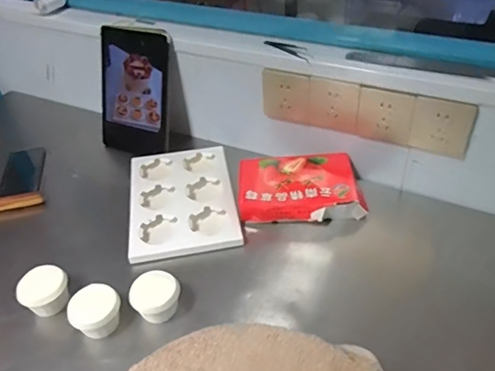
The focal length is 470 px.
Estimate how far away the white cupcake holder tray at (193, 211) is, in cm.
82.8
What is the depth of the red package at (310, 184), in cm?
80.0
